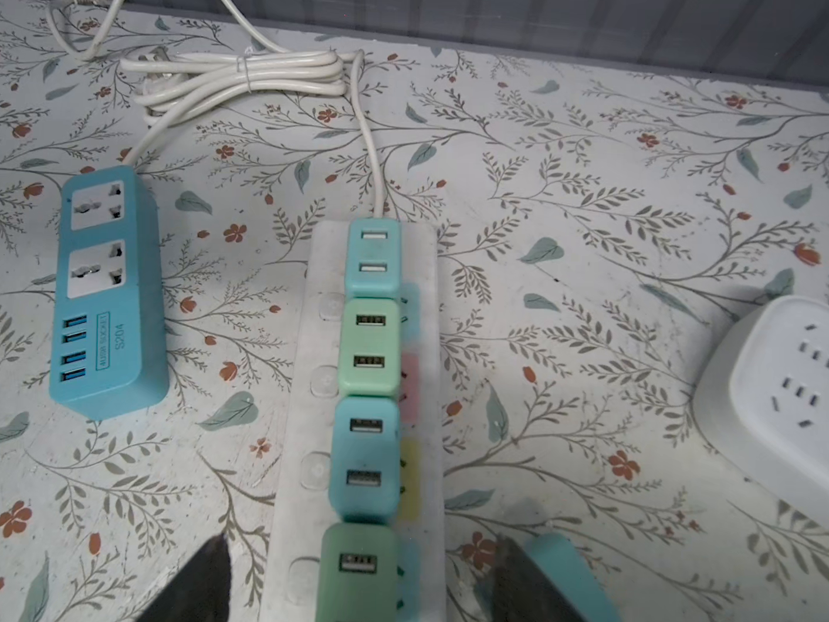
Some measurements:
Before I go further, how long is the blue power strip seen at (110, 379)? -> 16.1 centimeters.
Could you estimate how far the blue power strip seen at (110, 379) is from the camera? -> 20.9 centimeters.
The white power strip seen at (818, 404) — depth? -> 19.3 centimeters.
